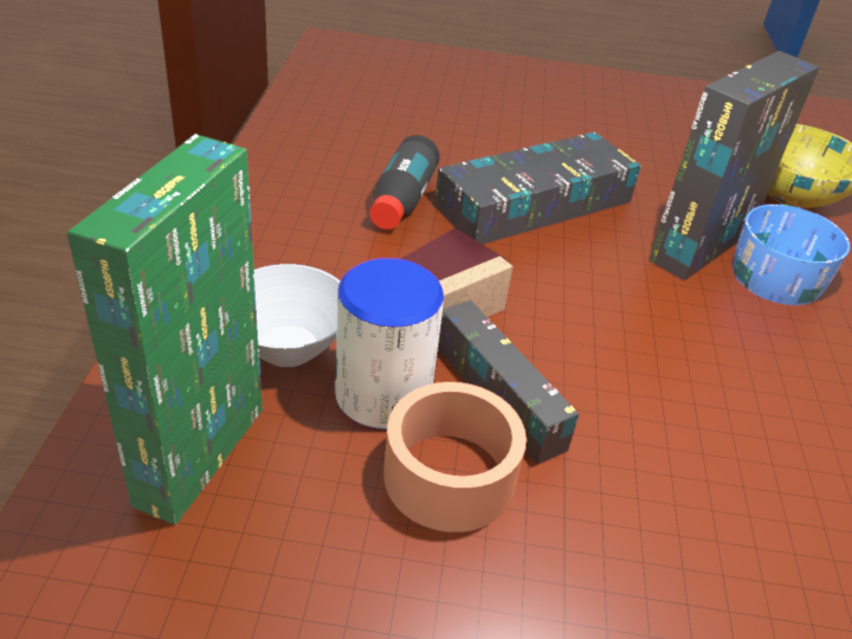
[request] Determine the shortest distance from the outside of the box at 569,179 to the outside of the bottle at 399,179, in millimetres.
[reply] 11
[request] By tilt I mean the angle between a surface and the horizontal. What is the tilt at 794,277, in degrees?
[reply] 87
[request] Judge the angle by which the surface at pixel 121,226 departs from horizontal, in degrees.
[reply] 0
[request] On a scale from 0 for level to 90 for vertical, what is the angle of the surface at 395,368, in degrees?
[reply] 90
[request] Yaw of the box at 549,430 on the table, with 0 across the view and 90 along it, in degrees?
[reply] 59
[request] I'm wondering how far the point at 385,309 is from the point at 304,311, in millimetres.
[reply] 154
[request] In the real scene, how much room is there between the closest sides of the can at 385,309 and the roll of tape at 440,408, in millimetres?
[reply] 6
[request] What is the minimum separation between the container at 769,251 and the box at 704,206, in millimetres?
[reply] 8
